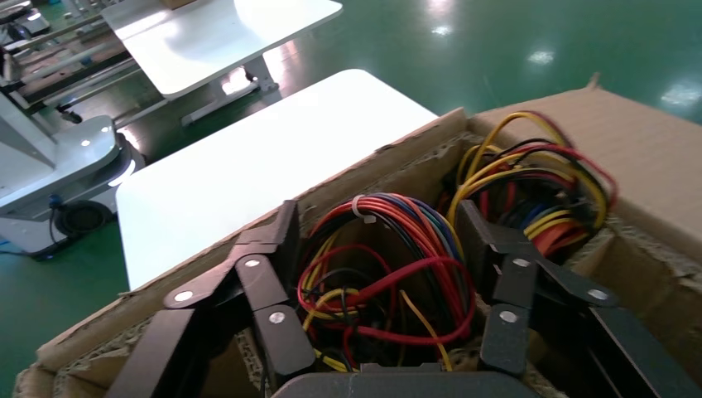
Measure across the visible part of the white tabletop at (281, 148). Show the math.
Actual size: about 59.3 cm
Edge pixels: (121, 239), (390, 87)
Size in the image = sqrt((390 - 121)^2 + (239 - 87)^2) = 309 px
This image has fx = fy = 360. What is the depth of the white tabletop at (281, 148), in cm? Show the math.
Distance from the camera = focal length * actual size / size in the image = 360 * 59.3 / 309 = 69.1 cm
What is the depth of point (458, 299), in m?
0.156
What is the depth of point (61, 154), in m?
1.497
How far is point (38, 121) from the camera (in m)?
1.573
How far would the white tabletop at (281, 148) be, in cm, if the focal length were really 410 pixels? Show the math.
Distance from the camera = focal length * actual size / size in the image = 410 * 59.3 / 309 = 78.7 cm
